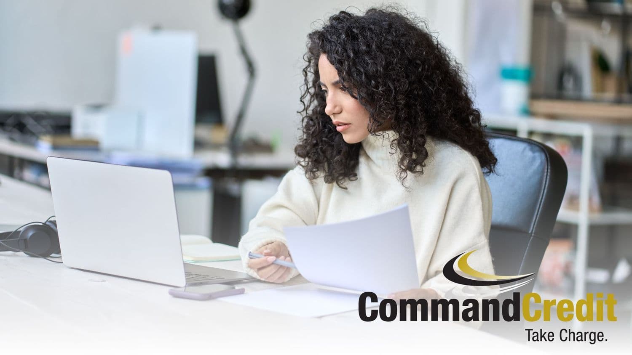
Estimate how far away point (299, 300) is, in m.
2.793
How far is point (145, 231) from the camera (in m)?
2.843
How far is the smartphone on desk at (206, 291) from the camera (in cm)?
278.9
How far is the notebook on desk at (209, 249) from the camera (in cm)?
322.5
